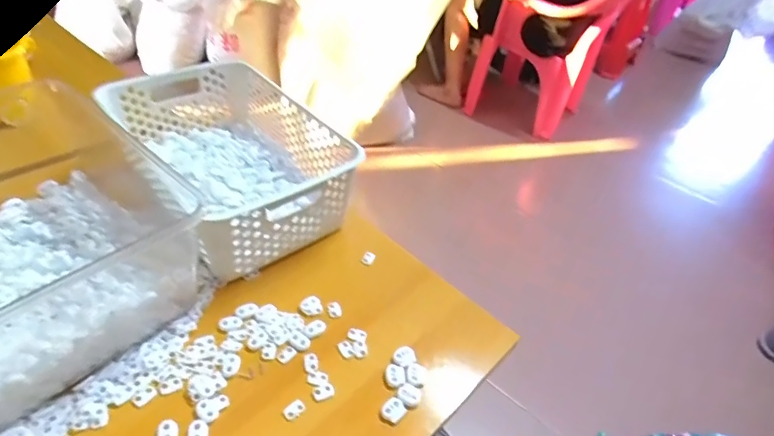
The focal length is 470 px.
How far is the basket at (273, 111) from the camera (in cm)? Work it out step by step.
Edge pixels: (96, 90), (340, 225)
Actual span ≈ 35.5 cm
Span in the image = √((340 - 96)² + (225 - 90)²) = 279 px
Distance from the camera = focal length × actual span / span in the image = 470 × 35.5 / 279 = 59.8 cm
